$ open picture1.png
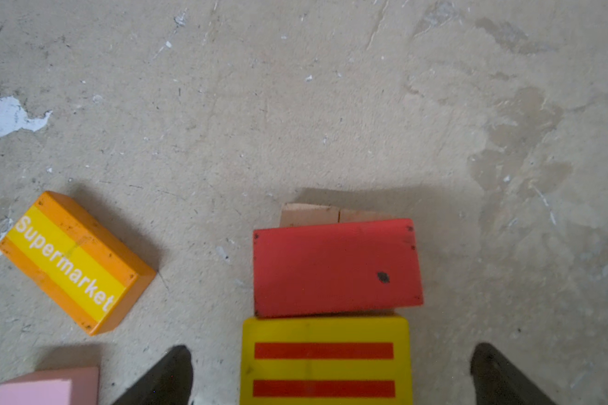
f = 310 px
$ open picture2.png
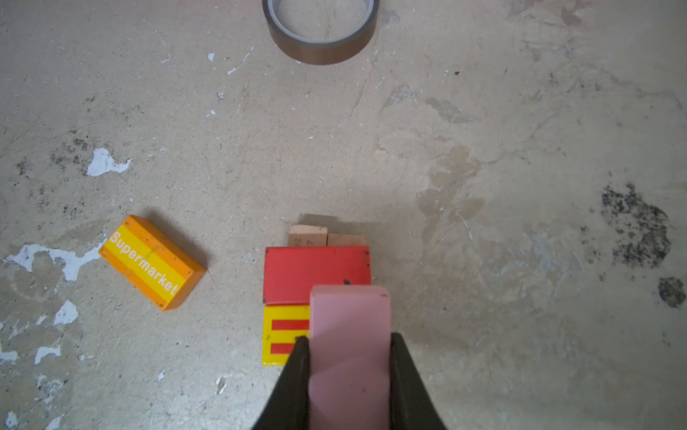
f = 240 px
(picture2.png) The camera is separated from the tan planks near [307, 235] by 6.1 inches.
